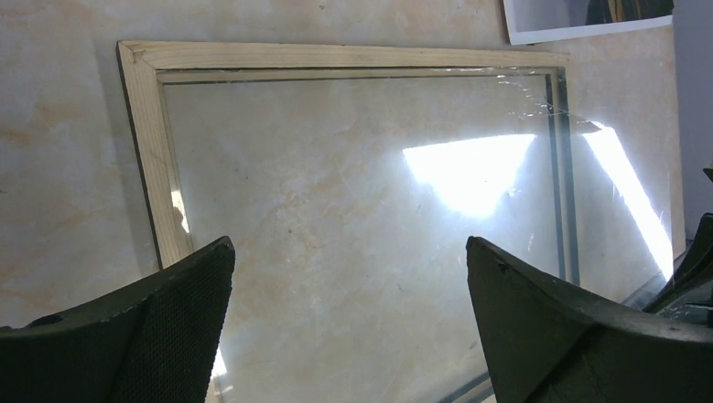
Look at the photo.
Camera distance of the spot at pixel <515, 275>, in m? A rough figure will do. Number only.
0.11
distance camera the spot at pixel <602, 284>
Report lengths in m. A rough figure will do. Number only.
0.53
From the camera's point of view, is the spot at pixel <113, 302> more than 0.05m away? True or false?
True
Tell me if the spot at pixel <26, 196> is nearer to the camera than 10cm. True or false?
False
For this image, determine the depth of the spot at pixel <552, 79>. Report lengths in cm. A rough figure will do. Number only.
44
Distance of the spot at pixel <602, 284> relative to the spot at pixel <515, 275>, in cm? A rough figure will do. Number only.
52
